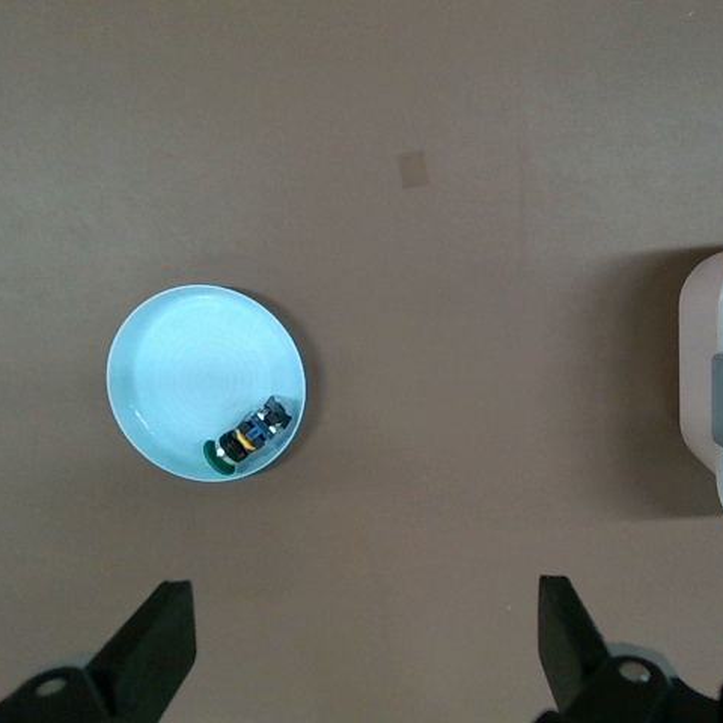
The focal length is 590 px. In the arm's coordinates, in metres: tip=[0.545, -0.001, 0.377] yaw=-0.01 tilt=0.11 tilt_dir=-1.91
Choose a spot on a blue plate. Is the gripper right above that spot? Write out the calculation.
Blue plate: at (190, 378)
Spot straight below the gripper: (410, 357)
Offset right in the image ≈ -0.208 m
Offset up in the image ≈ -0.018 m
Image right, in the arm's axes = (cos(yaw), sin(yaw)) = (cos(-0.01), sin(-0.01)) = (1.000, -0.010)
Image up, in the arm's axes = (-sin(yaw), cos(yaw)) = (0.010, 1.000)
Move = offset right * image right + offset up * image up = -0.208 * (1.000, -0.010) + (-0.018) * (0.010, 1.000) = (-0.208, -0.016) m
Target = tip + move = (0.545, -0.001) + (-0.208, -0.016) = (0.337, -0.017) m
Length of the move = sqrt((-0.208)^2 + (-0.016)^2) = 0.209 m
Lined up (within 0.02 m)? 0.209 >= 0.02, so no
